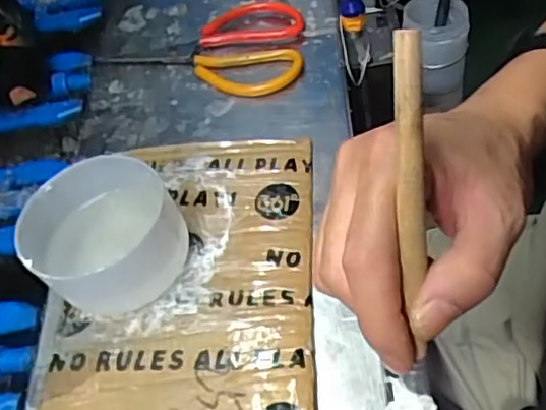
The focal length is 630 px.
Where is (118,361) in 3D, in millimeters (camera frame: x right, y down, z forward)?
(-99, 101, 460)

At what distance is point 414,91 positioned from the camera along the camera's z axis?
21.1 cm

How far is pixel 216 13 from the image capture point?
0.664 metres

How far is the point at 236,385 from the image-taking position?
1.410 ft

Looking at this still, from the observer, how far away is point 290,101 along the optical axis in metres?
0.571

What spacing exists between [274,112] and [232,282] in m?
0.169

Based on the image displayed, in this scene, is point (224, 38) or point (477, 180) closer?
point (477, 180)

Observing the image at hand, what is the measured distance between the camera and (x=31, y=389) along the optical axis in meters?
0.478

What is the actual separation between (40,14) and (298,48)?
1.128ft

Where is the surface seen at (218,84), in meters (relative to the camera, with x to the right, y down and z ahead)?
(-0.050, -0.114, 0.595)

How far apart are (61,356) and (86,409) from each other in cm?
4.6

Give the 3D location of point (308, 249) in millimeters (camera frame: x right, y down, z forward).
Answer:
(28, 32, 473)

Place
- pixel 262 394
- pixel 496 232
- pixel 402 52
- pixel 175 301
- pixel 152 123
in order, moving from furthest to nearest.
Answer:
pixel 152 123, pixel 175 301, pixel 262 394, pixel 496 232, pixel 402 52

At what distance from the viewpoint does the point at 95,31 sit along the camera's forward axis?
745mm

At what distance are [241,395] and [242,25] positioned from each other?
367 mm

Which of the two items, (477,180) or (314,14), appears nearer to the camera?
(477,180)

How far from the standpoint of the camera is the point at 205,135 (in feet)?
1.856

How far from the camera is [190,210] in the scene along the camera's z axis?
1.686 ft

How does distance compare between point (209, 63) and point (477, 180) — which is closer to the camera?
point (477, 180)

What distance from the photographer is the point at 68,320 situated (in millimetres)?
486

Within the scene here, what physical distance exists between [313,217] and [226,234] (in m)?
0.067

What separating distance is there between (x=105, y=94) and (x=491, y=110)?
435mm

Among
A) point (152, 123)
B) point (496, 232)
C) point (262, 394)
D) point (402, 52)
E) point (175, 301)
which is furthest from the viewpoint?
point (152, 123)
